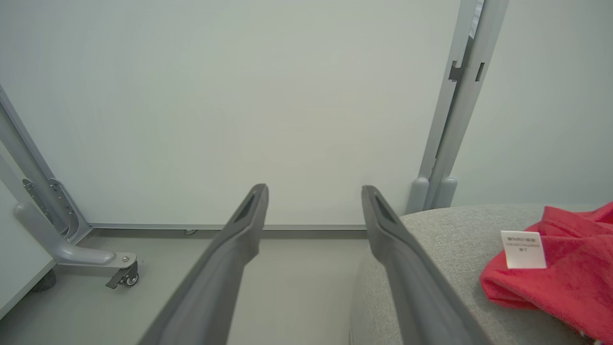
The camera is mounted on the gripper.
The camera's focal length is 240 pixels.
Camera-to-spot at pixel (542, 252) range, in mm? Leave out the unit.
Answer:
169
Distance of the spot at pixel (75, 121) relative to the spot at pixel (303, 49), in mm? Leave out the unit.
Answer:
543
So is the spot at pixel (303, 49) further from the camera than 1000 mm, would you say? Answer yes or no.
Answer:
No
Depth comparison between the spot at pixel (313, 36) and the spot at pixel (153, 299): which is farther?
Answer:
spot at pixel (153, 299)
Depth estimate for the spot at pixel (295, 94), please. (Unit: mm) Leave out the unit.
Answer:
480
